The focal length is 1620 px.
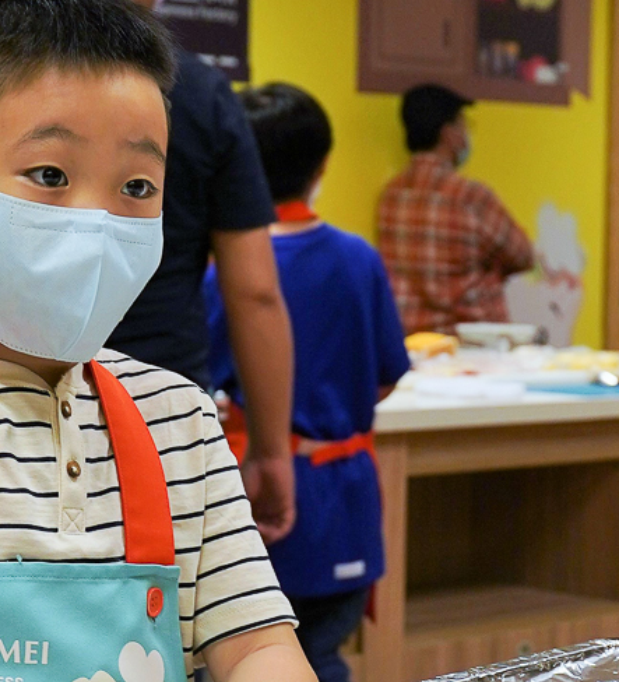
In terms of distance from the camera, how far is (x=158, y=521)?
123cm

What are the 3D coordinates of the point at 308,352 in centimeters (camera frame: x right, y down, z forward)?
(0, 2, 296)

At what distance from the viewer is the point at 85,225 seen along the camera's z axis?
1205mm

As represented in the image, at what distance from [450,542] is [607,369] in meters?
0.59

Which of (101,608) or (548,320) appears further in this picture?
(548,320)

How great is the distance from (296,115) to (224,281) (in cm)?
63

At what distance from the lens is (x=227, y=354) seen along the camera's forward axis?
3.02 metres

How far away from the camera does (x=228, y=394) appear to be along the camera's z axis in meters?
3.04

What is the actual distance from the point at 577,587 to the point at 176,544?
2.88 metres

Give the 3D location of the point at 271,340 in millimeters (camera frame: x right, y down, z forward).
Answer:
(-61, -1, 2600)

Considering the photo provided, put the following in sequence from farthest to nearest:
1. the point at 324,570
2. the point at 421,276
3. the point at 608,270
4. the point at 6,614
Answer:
the point at 608,270
the point at 421,276
the point at 324,570
the point at 6,614

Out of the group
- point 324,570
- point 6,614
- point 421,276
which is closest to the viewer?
point 6,614

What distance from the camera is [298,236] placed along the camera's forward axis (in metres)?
3.00

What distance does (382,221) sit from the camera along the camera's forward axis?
590 cm

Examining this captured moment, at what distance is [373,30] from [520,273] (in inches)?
41.3

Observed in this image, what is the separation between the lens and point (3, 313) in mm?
1230

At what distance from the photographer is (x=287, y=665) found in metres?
1.26

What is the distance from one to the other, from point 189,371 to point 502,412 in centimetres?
121

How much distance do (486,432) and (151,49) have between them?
2351mm

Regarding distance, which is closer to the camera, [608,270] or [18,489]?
[18,489]

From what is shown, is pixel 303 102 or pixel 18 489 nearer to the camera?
pixel 18 489

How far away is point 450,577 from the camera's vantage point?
416 cm

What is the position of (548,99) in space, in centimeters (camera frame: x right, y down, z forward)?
(95, -95, 657)
